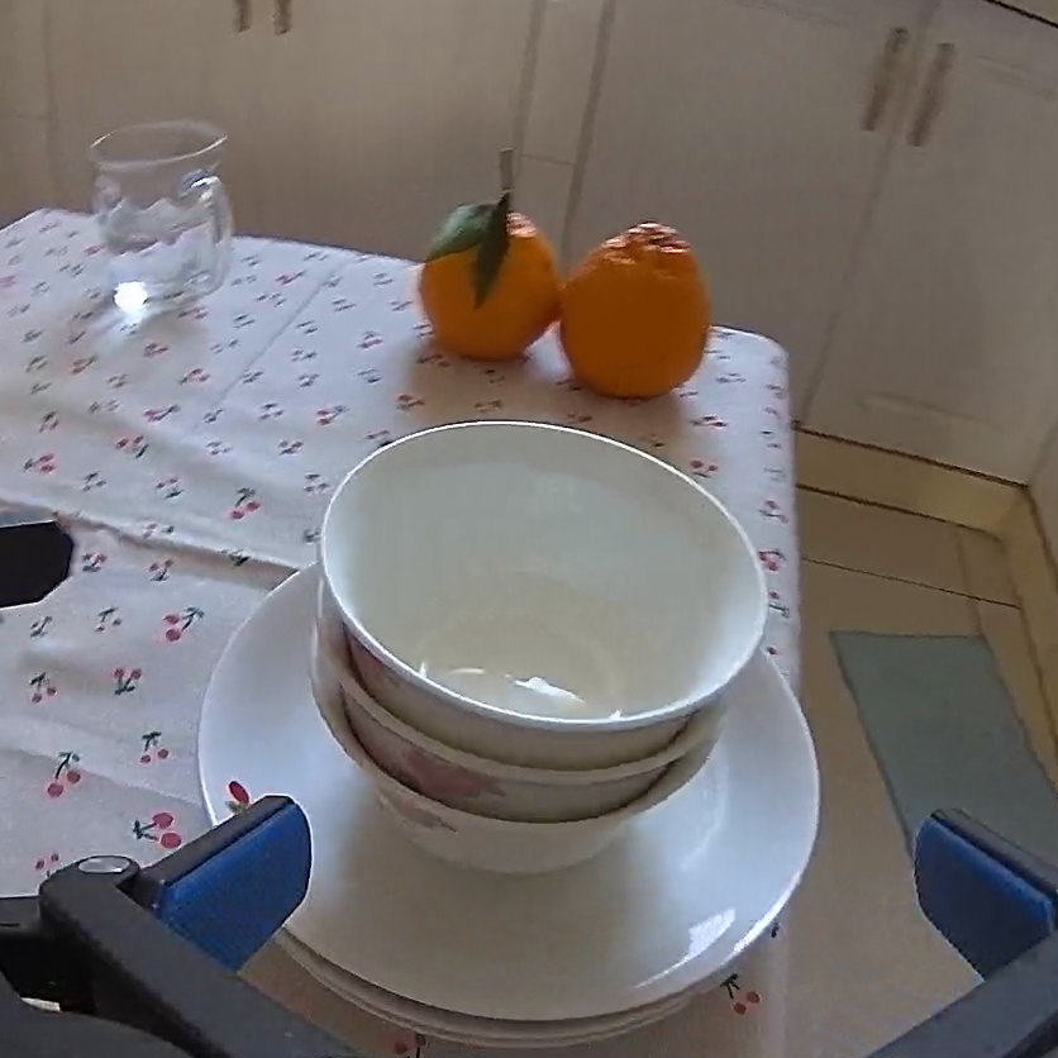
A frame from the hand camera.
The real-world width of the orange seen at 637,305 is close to 7.9 cm.
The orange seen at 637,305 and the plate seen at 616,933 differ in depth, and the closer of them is the plate.
